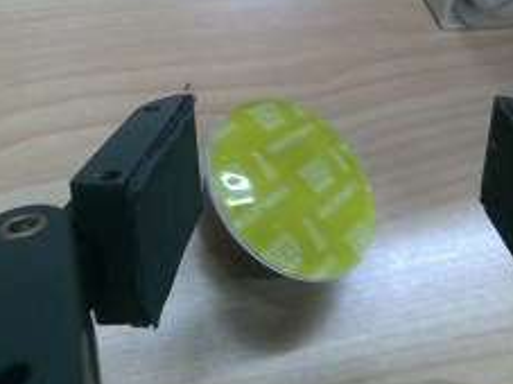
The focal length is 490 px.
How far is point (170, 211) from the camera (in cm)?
8.5
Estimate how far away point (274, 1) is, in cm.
22.9
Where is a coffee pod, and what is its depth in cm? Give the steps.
Location: (290, 190)
Endpoints: (222, 123), (360, 260)
Apparent size = √((360 − 222)² + (260 − 123)²) = 194 px
Real size ≈ 5.2 cm
Depth = focal length × real size ÷ apparent size = 490 × 5.2 ÷ 194 = 13.1 cm
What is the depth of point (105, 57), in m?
0.193
